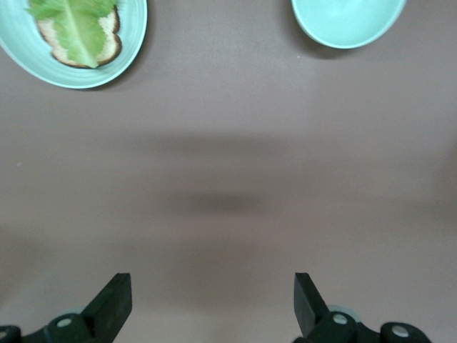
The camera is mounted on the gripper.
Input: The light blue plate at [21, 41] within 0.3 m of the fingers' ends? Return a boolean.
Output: False
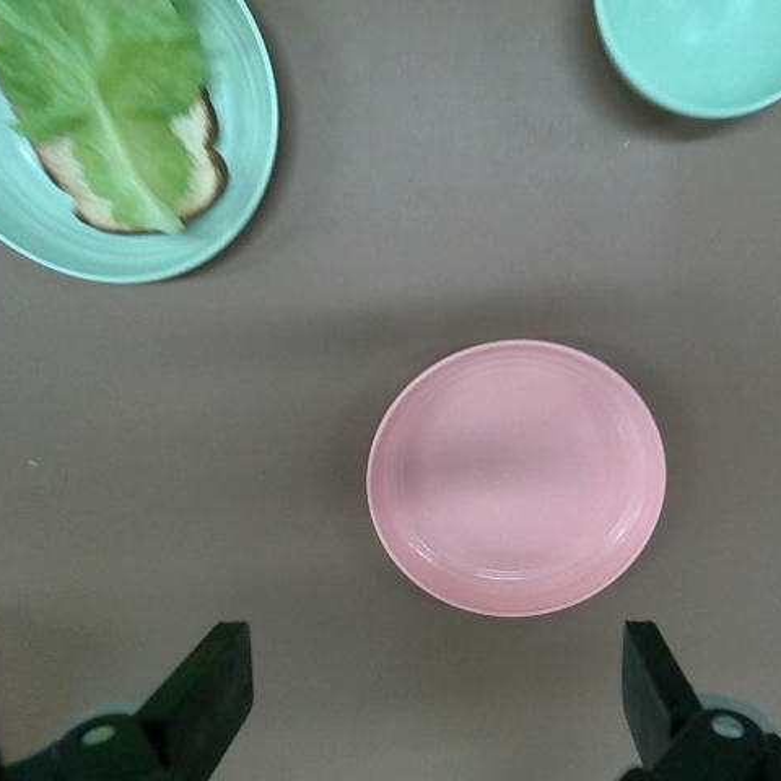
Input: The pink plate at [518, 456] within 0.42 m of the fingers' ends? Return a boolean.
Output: True
